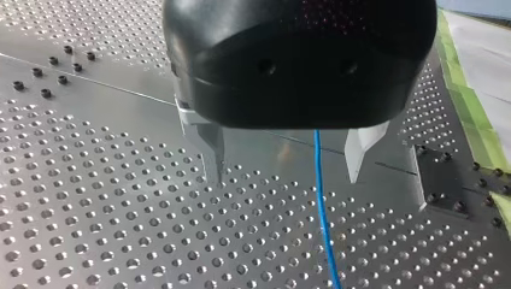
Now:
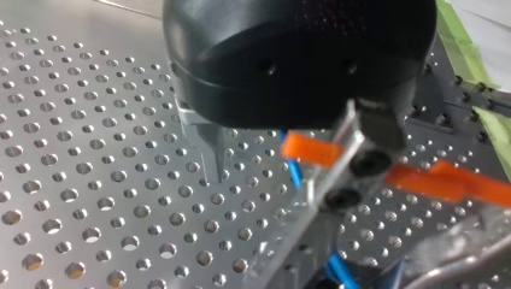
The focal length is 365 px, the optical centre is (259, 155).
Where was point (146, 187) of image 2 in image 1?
[212, 264]
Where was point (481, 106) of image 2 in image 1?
[497, 191]
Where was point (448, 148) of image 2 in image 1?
[464, 233]
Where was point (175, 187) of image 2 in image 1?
[234, 264]
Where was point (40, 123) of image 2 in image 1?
[137, 210]
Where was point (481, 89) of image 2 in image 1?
[498, 175]
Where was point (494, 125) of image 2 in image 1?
[508, 210]
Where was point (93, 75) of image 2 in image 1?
[173, 169]
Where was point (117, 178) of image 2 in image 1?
[191, 256]
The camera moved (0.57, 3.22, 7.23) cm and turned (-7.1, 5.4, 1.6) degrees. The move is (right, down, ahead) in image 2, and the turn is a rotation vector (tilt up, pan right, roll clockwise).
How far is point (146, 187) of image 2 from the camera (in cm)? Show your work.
Match in image 1: (212, 264)
Lens distortion: small
Corrected for the turn = (212, 264) rotated by (7.1, -5.4, -1.6) degrees = (181, 219)
Shift in x = 181 - 146 = 35 px
Pixels from centre = 181 - 259 = -78 px
Depth = (focal length · move right - pixels from centre · move ahead) / shift = (365 · 0.57 - (-78) · 7.23) / 35 = (208.05 - (-563.94)) / 35 = 771.99 / 35 = 22.1 cm
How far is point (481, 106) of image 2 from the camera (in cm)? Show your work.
Match in image 1: (497, 191)
Lens distortion: small
Corrected for the turn = (497, 191) rotated by (7.1, -5.4, -1.6) degrees = (450, 139)
Shift in y = 139 - 106 = 33 px
Pixels from centre = 139 - 155 = -16 px
Depth = (focal length · move down - pixels from centre · move ahead) / shift = (365 · 3.22 - (-16) · 7.23) / 33 = (1175.3 - (-115.68)) / 33 = 1290.98 / 33 = 39.1 cm
